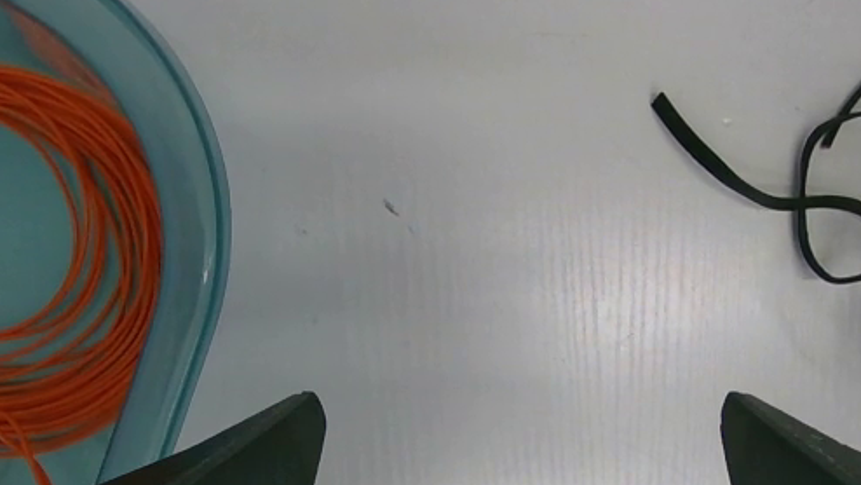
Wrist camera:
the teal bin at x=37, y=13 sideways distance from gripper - left 5 inches
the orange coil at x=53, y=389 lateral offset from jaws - left 7 inches
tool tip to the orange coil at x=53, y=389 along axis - 2 inches
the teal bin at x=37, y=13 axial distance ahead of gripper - 3 inches
